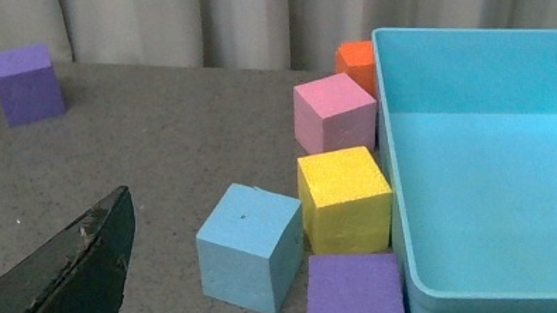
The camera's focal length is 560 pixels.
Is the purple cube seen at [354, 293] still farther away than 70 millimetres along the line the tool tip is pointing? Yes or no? yes
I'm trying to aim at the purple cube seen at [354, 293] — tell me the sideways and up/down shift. right: 21 millimetres, down: 217 millimetres
